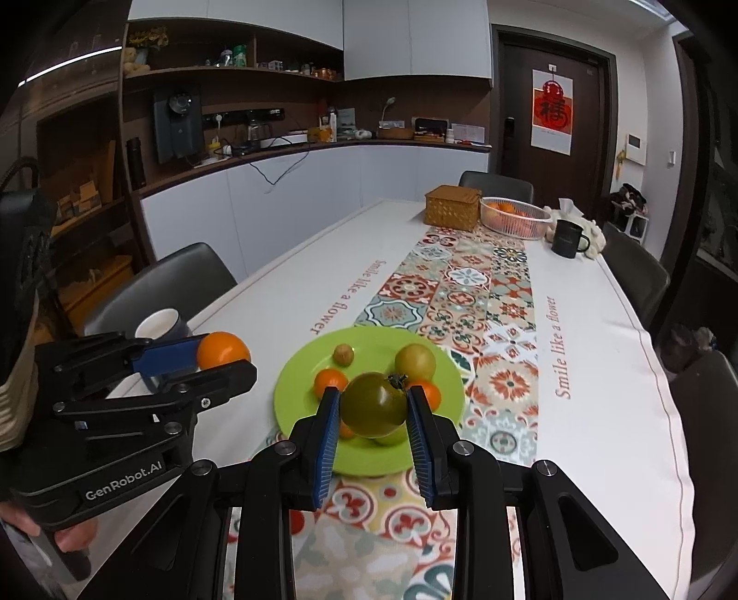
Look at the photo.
### Of the dark green tomato at (373, 405) and the orange at (223, 350), which sits deeper in the scene?
orange

### I want to know how far the orange at (223, 350) is from the dark green tomato at (373, 405). Report lengths in cm.
9.3

### Who's farther from the camera here, the spot at (434, 171) or the spot at (423, 501)?
spot at (434, 171)

